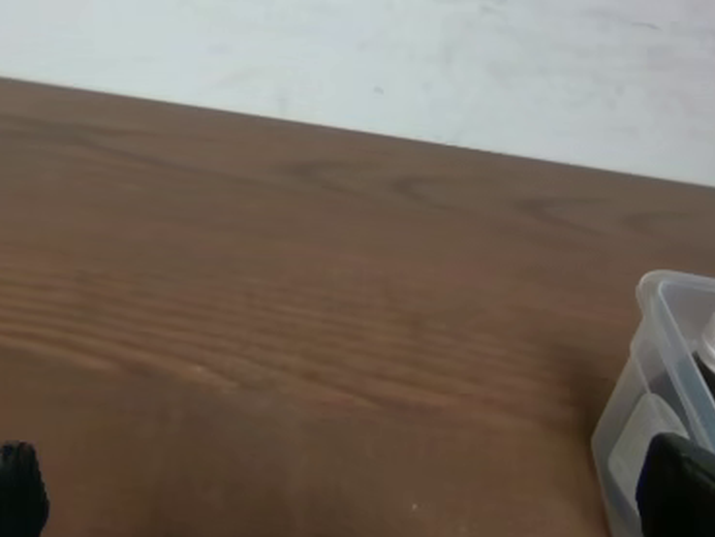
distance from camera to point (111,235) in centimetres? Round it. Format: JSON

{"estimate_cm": 41}

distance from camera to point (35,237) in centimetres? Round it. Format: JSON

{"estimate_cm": 40}

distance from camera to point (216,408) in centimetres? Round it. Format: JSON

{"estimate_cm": 31}

